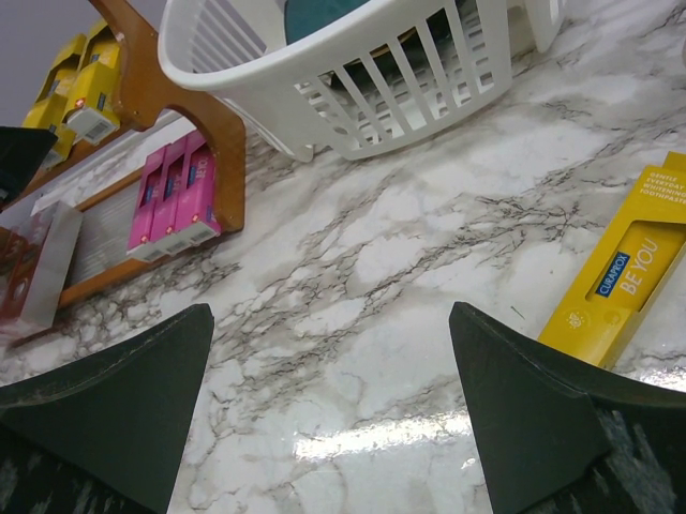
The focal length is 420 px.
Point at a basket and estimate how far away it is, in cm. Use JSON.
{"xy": [222, 47], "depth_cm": 50.5}
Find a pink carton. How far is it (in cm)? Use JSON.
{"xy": [196, 225], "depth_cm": 44.3}
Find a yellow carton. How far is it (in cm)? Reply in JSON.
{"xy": [617, 284], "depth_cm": 25.5}
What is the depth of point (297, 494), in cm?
32.6
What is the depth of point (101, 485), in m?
0.083
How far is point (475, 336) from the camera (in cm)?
12.2
